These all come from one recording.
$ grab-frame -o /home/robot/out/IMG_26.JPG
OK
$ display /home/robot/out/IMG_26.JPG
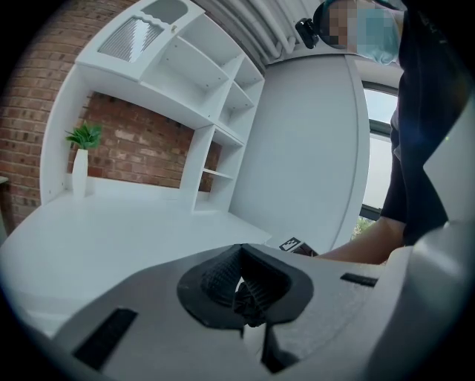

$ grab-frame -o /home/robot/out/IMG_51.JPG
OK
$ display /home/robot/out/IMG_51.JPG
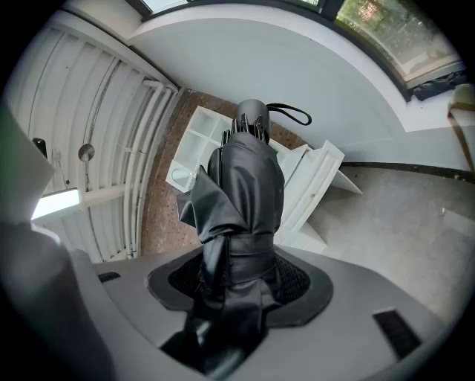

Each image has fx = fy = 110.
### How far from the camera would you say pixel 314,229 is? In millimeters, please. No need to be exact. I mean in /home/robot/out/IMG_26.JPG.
Looks like 744 millimeters.

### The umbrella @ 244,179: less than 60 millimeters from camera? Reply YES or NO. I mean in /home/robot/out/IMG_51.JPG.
NO

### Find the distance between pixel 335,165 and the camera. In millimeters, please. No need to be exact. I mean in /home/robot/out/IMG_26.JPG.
It's about 685 millimeters away.

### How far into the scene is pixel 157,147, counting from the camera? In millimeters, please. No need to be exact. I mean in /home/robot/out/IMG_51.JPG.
Its depth is about 1607 millimeters.

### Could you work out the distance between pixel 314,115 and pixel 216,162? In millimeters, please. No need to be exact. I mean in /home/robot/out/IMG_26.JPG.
Around 998 millimeters.

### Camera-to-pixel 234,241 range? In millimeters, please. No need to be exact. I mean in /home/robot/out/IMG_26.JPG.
476 millimeters or so.

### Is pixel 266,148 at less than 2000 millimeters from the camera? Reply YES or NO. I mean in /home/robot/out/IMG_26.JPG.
YES

